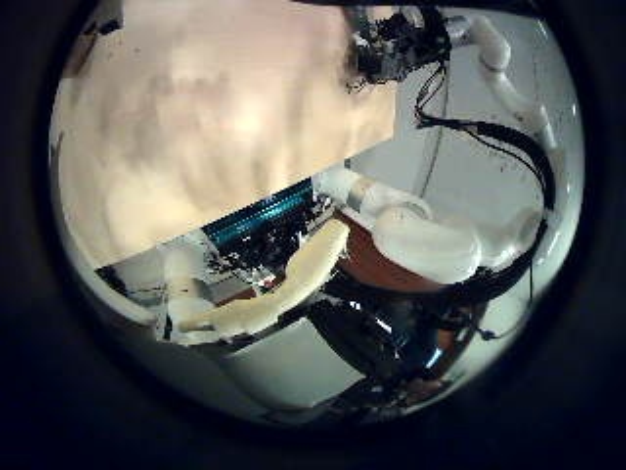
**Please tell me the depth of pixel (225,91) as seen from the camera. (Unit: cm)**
The depth is 20.1cm.

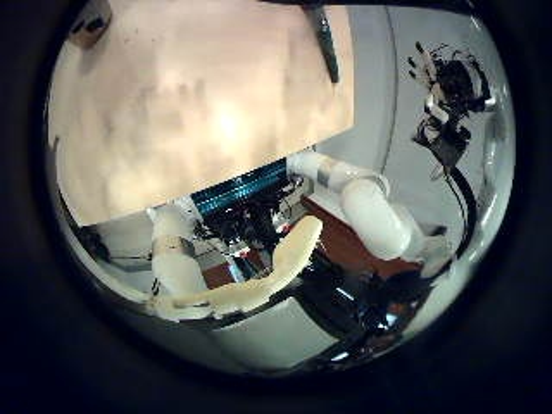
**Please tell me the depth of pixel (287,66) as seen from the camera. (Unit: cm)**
The depth is 32.6cm.

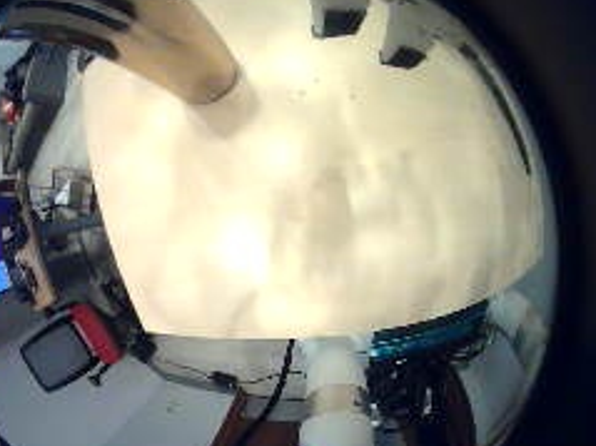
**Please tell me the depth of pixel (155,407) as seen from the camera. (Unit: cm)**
The depth is 75.9cm.

